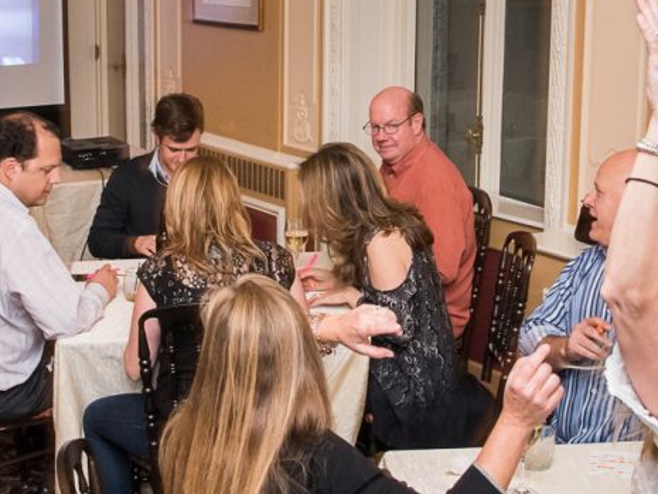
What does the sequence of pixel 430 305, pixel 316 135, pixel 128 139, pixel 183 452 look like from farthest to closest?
pixel 128 139 → pixel 316 135 → pixel 430 305 → pixel 183 452

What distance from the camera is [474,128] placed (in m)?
5.79

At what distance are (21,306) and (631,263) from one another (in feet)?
9.51

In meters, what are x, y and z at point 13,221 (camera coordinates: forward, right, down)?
(4.17, -0.94, -0.08)

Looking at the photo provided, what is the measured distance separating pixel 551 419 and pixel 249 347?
1294 millimetres

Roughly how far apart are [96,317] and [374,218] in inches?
37.1

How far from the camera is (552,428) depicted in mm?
3203

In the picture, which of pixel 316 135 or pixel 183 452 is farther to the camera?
pixel 316 135

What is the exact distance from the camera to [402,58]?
624 cm

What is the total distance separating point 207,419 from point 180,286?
1589 mm

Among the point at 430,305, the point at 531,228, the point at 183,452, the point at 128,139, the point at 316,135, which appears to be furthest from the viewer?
the point at 128,139

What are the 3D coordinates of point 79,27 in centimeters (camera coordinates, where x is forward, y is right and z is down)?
(987, -176, -156)

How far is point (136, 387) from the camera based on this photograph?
164 inches

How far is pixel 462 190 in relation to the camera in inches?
185

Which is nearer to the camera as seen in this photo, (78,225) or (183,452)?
(183,452)

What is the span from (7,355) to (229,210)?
1.04 metres

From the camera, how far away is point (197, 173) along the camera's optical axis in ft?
12.4

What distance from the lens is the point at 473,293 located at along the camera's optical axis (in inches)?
188

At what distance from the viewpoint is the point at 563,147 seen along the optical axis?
4.72 m

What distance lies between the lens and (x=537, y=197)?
5528 mm

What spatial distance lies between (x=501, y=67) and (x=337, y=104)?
91 cm

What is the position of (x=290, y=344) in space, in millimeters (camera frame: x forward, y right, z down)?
(2184, -60, 154)

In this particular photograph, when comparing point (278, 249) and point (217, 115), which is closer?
point (278, 249)
